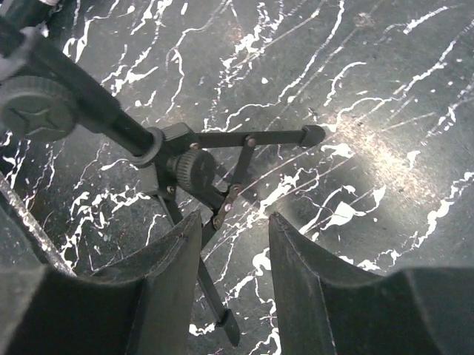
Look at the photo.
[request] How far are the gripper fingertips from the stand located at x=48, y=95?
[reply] 0.095 metres.
